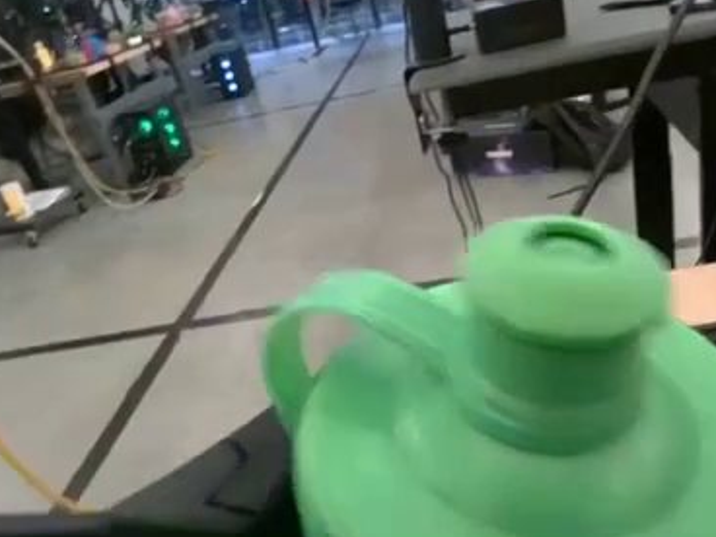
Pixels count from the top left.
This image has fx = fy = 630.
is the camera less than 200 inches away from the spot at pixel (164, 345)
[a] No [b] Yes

[b]

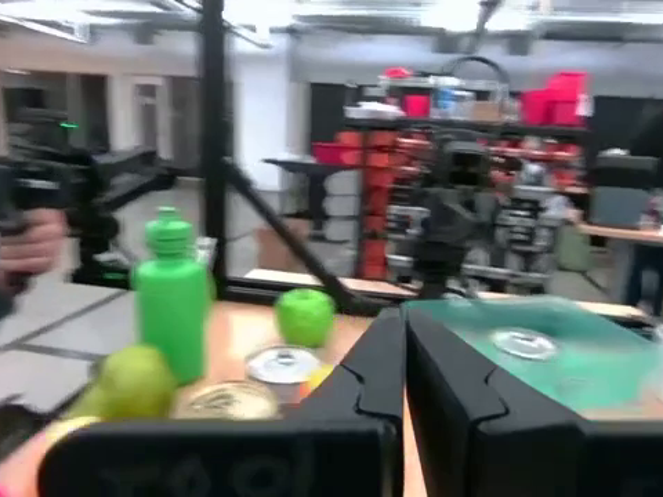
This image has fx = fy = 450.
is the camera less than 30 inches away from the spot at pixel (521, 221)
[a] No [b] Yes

[a]

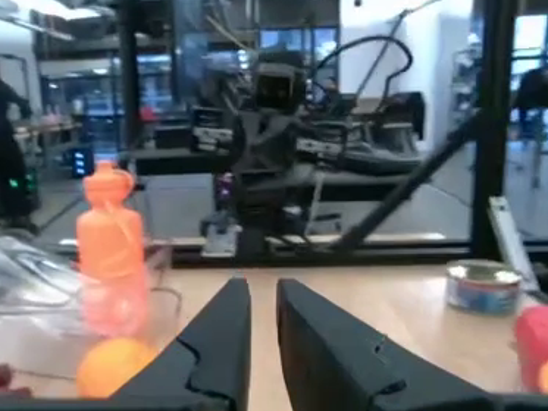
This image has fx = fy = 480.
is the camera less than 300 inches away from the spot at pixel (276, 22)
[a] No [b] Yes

[b]

